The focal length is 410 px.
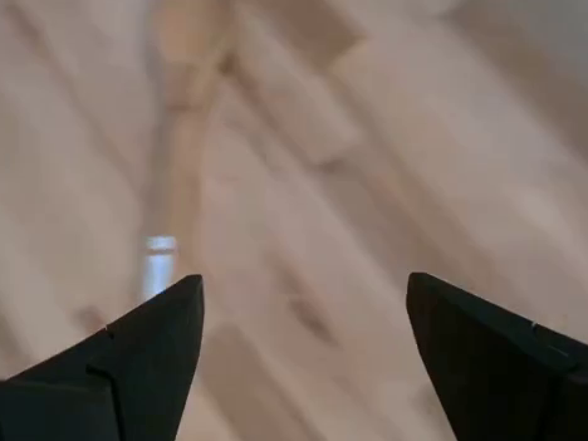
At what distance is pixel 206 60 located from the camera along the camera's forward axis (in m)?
0.270

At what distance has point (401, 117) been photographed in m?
0.260

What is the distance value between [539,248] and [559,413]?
0.688 feet

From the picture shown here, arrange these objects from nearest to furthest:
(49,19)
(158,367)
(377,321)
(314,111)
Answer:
1. (158,367)
2. (377,321)
3. (314,111)
4. (49,19)

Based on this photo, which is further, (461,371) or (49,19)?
(49,19)

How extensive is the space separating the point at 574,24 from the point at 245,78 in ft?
0.682

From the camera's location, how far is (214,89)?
27.5 centimetres

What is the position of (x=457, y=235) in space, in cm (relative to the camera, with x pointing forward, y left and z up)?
(24.7, -9.7, -0.9)

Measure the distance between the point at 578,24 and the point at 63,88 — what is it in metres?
0.345

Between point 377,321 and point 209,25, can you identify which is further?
point 209,25

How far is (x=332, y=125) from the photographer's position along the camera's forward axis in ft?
0.865

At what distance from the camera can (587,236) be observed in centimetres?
24.0

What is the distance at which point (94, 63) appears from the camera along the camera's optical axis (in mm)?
286

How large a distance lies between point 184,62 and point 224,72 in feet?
0.091

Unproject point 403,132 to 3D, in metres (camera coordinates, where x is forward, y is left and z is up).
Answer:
(0.258, -0.068, 0.055)

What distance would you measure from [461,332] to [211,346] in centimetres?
19.7

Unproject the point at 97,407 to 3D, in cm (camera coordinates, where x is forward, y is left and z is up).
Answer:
(5.1, 2.5, -2.4)

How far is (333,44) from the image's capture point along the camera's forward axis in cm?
27.1

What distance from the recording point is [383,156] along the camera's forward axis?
0.845 ft

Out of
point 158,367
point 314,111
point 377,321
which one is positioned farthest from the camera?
point 314,111

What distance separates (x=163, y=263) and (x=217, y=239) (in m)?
0.037

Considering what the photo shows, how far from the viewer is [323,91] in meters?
0.267

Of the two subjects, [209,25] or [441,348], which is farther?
[209,25]
